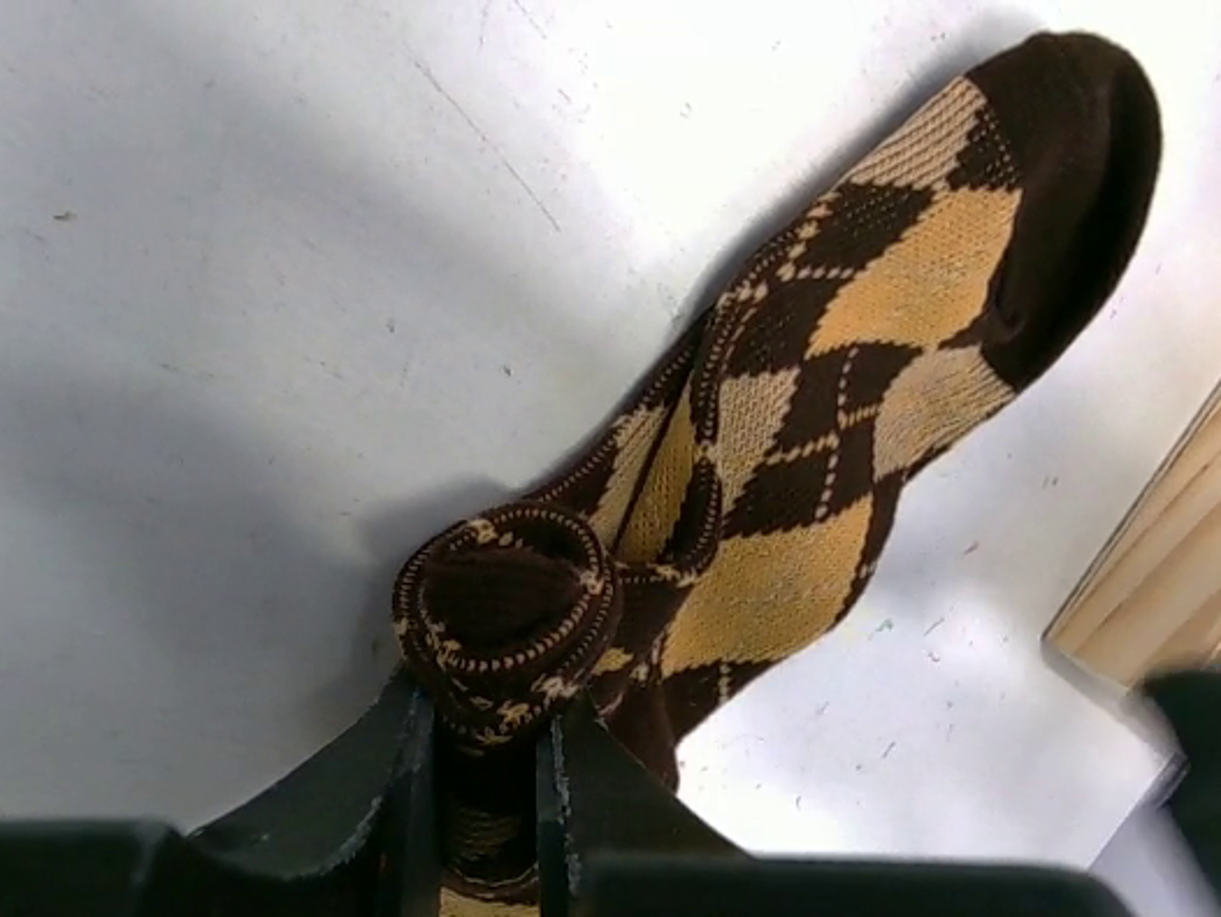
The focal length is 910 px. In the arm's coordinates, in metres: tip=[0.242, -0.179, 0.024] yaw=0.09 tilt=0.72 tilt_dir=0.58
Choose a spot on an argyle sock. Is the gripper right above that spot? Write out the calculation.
Argyle sock: pixel (500, 609)
Where the gripper would land: (444, 620)
Gap right in the image ~ -0.007 m, ignoring height (the point only appears right of the landing spot because of the viewpoint)
Gap up in the image ~ 0.021 m
Image right, in the arm's axes = (cos(yaw), sin(yaw)) = (cos(0.09), sin(0.09)) = (0.996, 0.090)
Image up, in the arm's axes = (-sin(yaw), cos(yaw)) = (-0.090, 0.996)
Move = gap right * image right + gap up * image up = -0.007 * (0.996, 0.090) + 0.021 * (-0.090, 0.996) = (-0.009, 0.020) m
New position = tip + move = (0.242, -0.179) + (-0.009, 0.020) = (0.233, -0.159) m
Length of the move = sqrt((-0.009)**2 + 0.020**2) = 0.022 m
Lined up (within 0.02 m)? 0.022 >= 0.02, so no
